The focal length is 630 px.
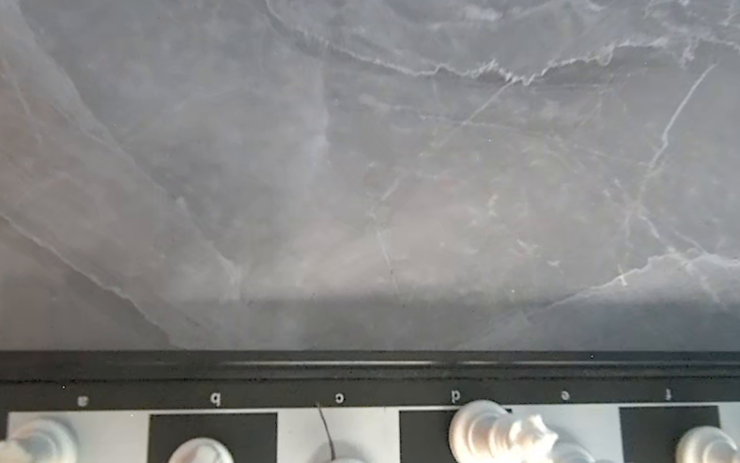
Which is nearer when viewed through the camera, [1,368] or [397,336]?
[1,368]

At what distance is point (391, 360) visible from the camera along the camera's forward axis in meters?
0.189

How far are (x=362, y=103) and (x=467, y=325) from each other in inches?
3.25

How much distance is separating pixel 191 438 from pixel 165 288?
0.049 meters

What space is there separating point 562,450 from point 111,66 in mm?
186

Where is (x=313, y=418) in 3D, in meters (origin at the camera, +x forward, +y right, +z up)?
(0.182, -0.017, -0.051)

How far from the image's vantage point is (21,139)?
20.7 centimetres

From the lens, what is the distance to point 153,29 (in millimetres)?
223

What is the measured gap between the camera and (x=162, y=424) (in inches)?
6.87

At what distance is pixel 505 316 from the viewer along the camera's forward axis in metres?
0.221

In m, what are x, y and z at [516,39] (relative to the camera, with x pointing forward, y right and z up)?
(0.248, 0.057, 0.069)

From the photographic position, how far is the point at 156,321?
0.658 feet

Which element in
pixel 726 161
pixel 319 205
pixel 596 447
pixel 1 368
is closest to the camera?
pixel 1 368

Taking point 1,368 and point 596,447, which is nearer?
point 1,368

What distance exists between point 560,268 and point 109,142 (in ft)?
0.529

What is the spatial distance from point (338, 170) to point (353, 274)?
3.5 centimetres

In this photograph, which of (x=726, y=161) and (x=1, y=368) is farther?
(x=726, y=161)

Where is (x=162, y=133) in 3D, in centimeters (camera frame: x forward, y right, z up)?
(21.5, -7.0, 3.0)

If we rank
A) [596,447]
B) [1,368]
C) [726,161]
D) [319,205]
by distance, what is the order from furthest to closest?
[726,161] > [319,205] > [596,447] > [1,368]

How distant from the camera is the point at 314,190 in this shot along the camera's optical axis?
0.220 m

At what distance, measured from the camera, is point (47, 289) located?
0.647 ft

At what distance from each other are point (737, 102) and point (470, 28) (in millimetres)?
114

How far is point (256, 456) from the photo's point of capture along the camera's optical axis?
176mm
